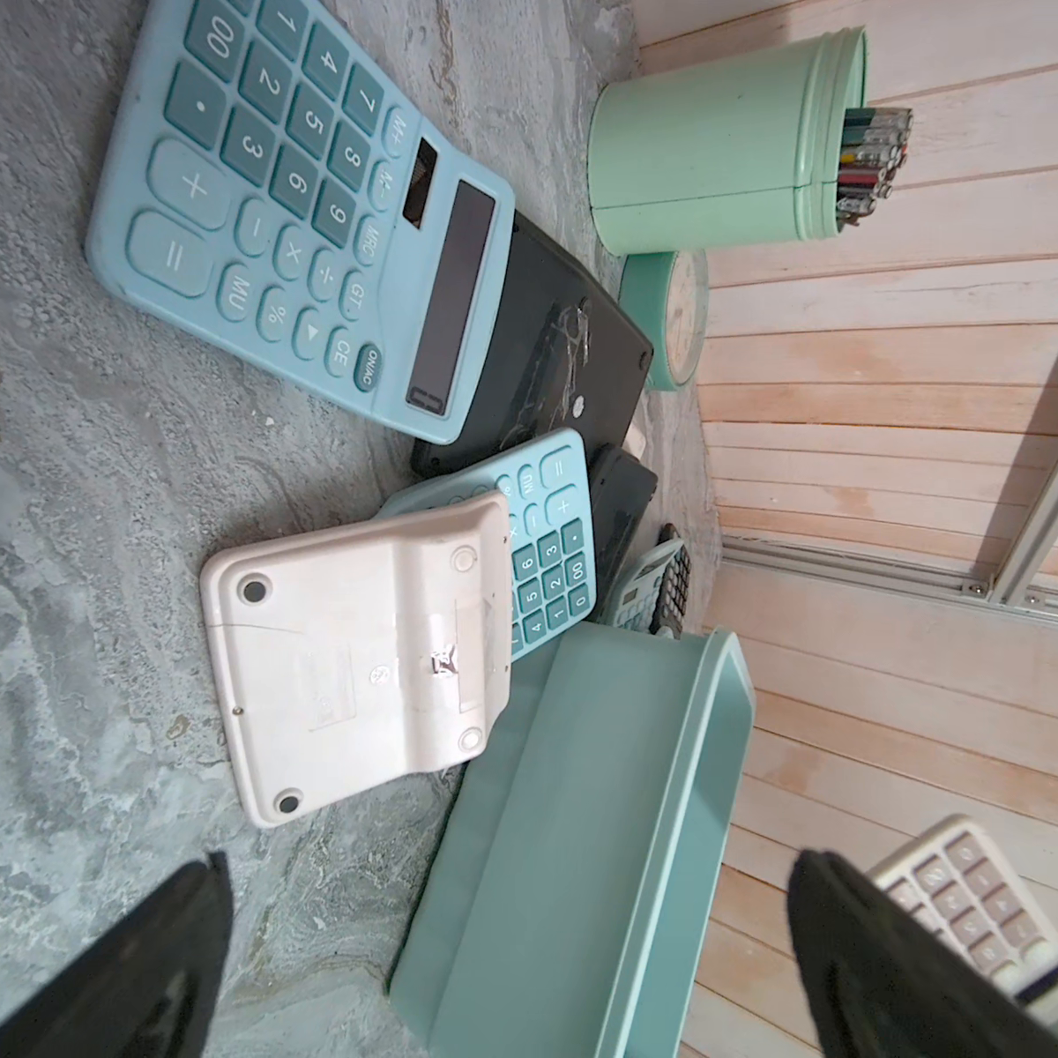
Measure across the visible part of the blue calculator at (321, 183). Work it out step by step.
Actual size ≈ 11.9 cm
Edge pixels: (239, 356), (377, 66)
Size in the image = √((377 − 239)² + (356 − 66)²) = 321 px
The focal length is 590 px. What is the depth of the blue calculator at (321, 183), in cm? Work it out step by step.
Distance from the camera = focal length × actual size ÷ size in the image = 590 × 11.9 ÷ 321 = 21.9 cm
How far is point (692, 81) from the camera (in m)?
0.370
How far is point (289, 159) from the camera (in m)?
0.201
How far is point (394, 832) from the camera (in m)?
0.339
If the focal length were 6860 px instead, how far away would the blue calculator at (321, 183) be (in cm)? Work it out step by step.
Distance from the camera = focal length × actual size ÷ size in the image = 6860 × 11.9 ÷ 321 = 254.3 cm
